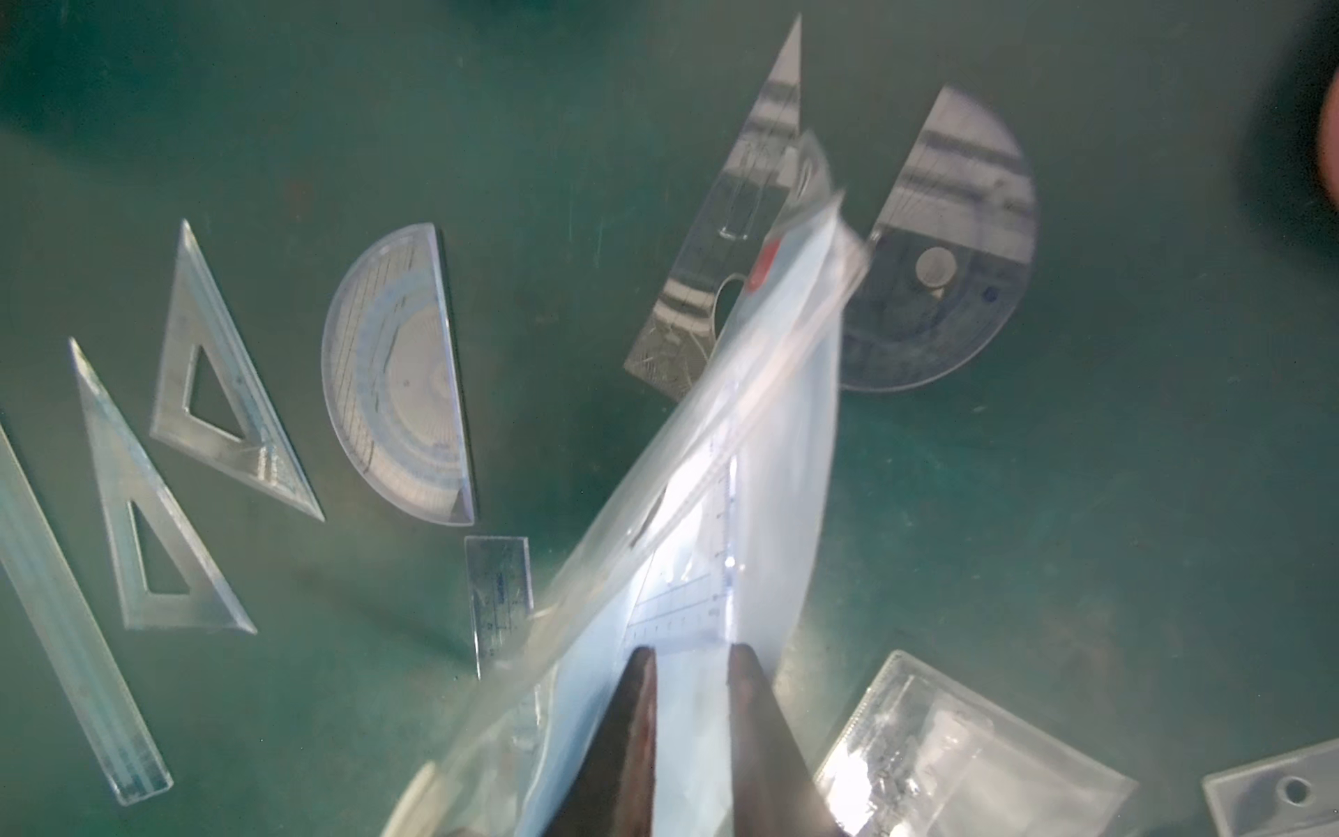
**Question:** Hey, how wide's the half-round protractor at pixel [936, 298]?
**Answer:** 5.0 centimetres

